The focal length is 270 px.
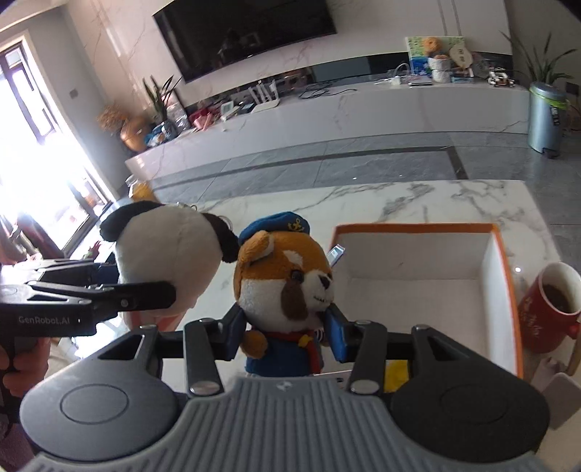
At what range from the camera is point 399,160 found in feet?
4.09

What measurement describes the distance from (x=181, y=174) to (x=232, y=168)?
59.4 centimetres

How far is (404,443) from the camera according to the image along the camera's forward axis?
37 mm

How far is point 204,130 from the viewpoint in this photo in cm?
173.1

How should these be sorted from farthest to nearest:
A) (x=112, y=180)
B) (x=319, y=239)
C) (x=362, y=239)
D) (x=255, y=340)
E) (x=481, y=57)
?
1. (x=112, y=180)
2. (x=481, y=57)
3. (x=319, y=239)
4. (x=362, y=239)
5. (x=255, y=340)

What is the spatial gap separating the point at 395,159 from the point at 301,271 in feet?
4.37

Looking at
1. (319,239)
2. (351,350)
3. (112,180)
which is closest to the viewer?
(351,350)

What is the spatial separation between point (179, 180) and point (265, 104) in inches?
36.88

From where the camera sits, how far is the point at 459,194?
44.6cm

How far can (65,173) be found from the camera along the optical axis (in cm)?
179.3

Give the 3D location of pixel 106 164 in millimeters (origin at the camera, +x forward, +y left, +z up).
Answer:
(2130, 1826, 769)

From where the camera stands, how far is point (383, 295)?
0.36m

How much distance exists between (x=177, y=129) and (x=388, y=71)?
1660mm

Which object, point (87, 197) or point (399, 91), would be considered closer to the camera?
point (399, 91)

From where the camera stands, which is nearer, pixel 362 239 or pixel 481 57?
pixel 362 239

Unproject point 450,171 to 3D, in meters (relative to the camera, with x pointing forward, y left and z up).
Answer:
(1.070, -0.740, 0.330)

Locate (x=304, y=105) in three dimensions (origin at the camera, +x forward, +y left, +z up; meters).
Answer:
(1.472, -0.078, 0.822)

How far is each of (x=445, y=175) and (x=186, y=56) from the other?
172.8cm

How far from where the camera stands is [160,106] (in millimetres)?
1734

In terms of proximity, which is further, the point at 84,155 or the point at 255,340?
the point at 84,155

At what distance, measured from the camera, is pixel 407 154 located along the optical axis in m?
1.26

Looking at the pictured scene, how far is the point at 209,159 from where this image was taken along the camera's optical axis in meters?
1.91

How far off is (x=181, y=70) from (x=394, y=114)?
1438 millimetres
